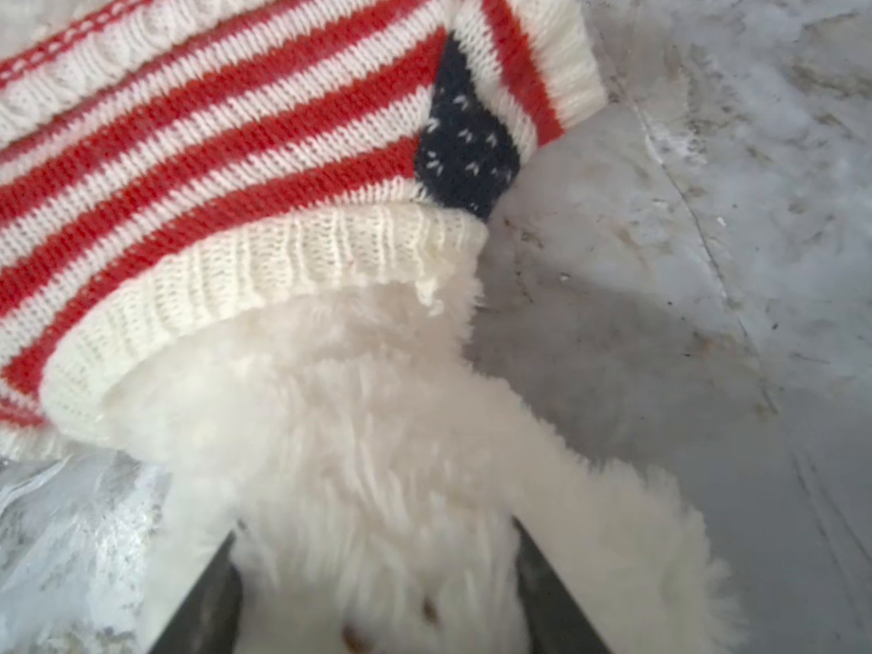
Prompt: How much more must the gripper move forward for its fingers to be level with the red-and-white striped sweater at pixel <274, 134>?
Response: ~6.0 cm

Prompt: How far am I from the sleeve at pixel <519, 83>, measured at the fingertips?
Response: ~10.7 cm

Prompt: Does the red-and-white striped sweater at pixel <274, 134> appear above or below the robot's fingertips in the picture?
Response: above

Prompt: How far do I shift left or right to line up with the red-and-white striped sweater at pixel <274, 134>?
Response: left: 2.3 cm

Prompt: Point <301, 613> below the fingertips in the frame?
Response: yes

